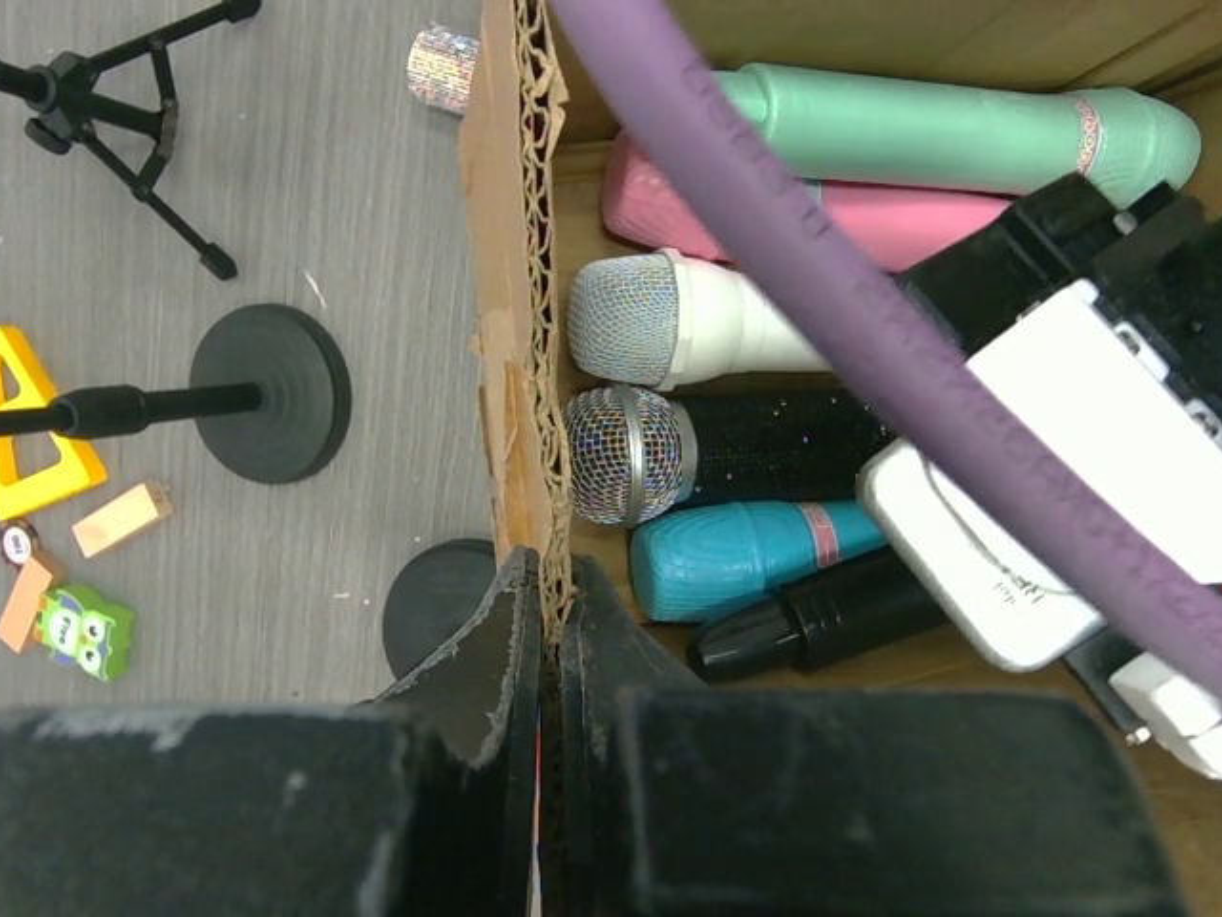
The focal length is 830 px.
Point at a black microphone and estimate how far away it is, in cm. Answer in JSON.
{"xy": [833, 612], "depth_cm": 27.5}
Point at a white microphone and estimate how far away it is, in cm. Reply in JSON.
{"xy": [682, 316], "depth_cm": 27.6}
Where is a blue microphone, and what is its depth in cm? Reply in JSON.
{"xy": [737, 554], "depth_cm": 28.9}
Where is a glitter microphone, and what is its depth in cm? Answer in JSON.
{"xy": [661, 453], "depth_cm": 27.1}
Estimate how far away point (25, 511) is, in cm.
57.2
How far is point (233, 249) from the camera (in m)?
0.504
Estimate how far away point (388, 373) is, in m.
0.483
